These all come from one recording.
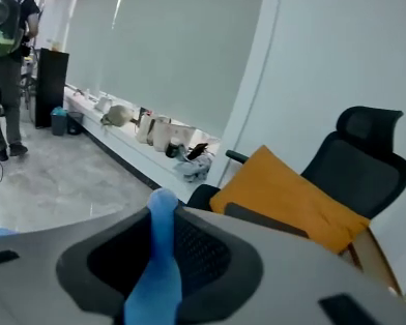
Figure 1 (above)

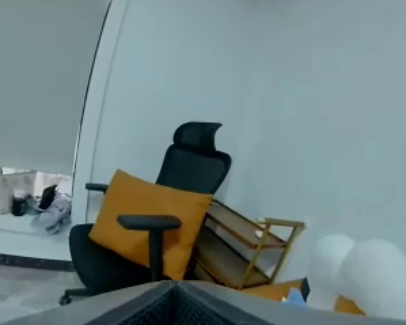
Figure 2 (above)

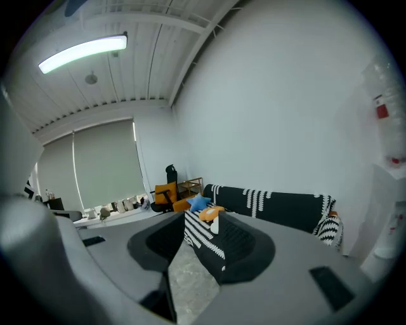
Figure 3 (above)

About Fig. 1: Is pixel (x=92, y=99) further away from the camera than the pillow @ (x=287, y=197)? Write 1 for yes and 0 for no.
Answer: 1
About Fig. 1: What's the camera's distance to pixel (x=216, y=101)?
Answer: Approx. 1.171 metres.
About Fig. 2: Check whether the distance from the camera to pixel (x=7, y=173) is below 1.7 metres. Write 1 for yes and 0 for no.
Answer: 1
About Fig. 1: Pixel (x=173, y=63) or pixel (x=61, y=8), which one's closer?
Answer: Pixel (x=173, y=63).
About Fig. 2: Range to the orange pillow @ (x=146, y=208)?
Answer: Approx. 0.840 metres.
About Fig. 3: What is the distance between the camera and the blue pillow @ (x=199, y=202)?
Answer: Approx. 1.272 metres.
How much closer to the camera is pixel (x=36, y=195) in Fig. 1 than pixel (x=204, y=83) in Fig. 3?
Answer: 0.436 metres.
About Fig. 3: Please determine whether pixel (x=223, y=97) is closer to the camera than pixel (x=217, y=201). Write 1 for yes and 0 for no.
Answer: 1
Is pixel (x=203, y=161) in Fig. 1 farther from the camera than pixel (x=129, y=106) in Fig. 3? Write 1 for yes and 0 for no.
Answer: 0
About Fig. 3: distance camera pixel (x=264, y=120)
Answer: Approx. 0.674 metres.
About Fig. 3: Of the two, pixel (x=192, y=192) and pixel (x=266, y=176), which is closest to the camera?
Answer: Pixel (x=266, y=176).
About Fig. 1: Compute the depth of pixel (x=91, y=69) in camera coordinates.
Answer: Approx. 1.524 metres.
